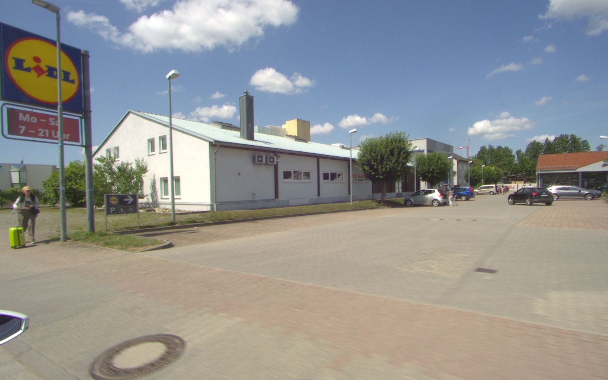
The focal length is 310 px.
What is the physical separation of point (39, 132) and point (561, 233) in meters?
15.3

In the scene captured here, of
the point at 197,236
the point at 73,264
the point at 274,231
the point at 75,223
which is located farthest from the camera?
the point at 75,223

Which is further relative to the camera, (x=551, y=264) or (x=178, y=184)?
(x=178, y=184)

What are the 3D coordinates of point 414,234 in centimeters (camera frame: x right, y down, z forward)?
(343, 115, 967)

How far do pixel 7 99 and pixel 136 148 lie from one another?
16151mm

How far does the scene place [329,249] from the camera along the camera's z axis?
24.7ft

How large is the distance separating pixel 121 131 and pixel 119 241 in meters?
20.7

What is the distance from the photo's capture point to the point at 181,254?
7019 mm

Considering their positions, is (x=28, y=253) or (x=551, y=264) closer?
(x=551, y=264)

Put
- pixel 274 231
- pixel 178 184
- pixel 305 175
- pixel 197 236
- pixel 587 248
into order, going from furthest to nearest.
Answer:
pixel 305 175 → pixel 178 184 → pixel 274 231 → pixel 197 236 → pixel 587 248

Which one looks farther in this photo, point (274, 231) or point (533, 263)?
point (274, 231)

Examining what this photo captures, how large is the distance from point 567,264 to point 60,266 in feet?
31.5

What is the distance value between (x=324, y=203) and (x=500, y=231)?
52.6 ft

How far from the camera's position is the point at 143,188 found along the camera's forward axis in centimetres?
2097

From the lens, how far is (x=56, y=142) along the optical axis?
30.3 feet

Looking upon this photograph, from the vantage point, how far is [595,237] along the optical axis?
8.22 metres

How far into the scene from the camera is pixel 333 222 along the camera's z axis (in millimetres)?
14377

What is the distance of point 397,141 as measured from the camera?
27555 millimetres

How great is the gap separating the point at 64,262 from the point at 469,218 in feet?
49.6

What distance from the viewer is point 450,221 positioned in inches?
517

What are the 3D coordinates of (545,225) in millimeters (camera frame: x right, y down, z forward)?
(8589, 1013, 11070)

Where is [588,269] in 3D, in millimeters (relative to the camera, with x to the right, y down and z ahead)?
(4801, 1201, 5260)

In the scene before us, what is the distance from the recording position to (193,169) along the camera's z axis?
18914mm
